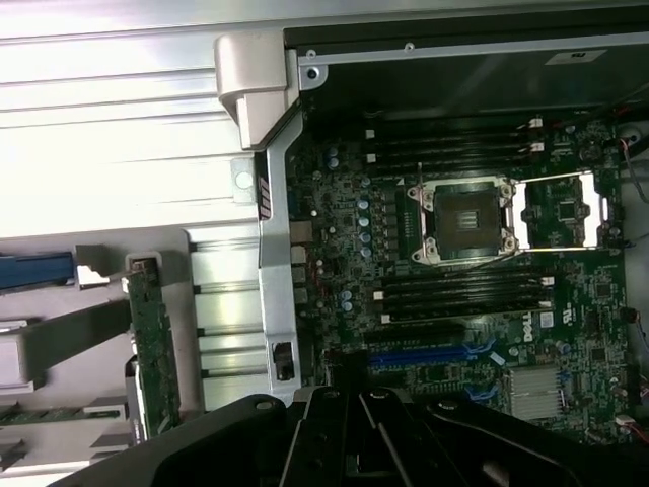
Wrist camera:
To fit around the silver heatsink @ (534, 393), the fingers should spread 2 inches.
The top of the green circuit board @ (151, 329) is 3 inches above the work surface.
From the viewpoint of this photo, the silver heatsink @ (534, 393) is 14 inches away.
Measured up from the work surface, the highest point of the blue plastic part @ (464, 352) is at 1 inch.
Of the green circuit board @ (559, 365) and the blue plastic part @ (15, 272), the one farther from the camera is the green circuit board.
